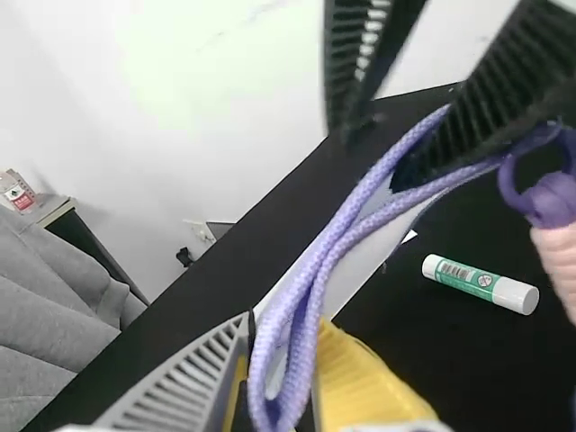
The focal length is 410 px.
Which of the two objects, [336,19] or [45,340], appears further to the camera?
[45,340]

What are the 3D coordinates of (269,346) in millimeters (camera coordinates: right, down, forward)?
(-2, 35, 106)

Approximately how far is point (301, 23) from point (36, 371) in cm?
70.4

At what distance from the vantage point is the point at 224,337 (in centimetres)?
10.5

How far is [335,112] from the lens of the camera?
14.5 centimetres

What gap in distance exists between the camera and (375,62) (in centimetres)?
13.2

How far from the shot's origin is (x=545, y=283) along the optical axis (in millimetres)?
294

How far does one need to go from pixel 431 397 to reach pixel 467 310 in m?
0.07

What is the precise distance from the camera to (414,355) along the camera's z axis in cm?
29.6

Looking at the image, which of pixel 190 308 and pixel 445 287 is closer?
pixel 445 287

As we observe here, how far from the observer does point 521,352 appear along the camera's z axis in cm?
26.3

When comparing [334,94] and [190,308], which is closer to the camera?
[334,94]

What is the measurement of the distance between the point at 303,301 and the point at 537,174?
14.79 inches

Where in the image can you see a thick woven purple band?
(360, 225)

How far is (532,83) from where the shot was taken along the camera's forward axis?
0.333 feet

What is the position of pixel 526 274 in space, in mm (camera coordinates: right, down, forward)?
(186, 47, 307)

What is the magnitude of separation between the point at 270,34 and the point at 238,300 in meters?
0.61

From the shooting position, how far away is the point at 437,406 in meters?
0.26
